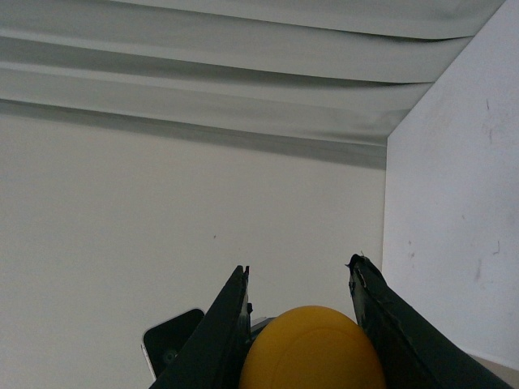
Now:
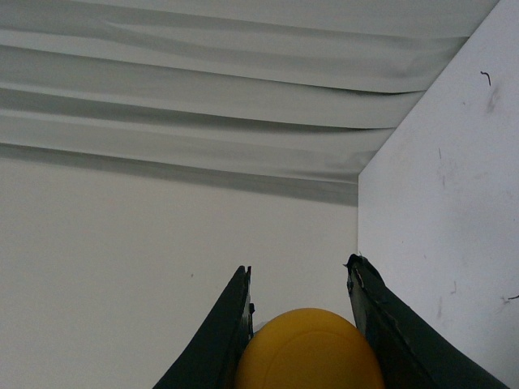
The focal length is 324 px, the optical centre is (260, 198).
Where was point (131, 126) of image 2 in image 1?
[153, 82]
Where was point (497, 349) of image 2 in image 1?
out of view
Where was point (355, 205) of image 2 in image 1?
[383, 169]
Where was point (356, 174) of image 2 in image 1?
[385, 136]
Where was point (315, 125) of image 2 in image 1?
[346, 78]
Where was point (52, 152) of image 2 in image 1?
[73, 112]
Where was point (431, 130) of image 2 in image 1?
[477, 80]
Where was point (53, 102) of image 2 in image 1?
[73, 55]
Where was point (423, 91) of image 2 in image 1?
[472, 36]
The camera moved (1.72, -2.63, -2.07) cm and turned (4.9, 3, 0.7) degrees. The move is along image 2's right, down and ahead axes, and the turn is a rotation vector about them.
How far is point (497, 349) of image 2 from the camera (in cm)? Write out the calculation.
In image 1: out of view, so can't triangulate
Depth ≈ 35.1 cm
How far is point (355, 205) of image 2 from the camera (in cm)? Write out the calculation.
In image 1: (383, 169)
Lens distortion: small
Without the rotation = (383, 169) rotated by (-4.9, -3, -0.7) degrees = (363, 196)
Disparity in y = 196 − 205 = -9 px, too small to triangulate
Depth ≈ 89.1 cm
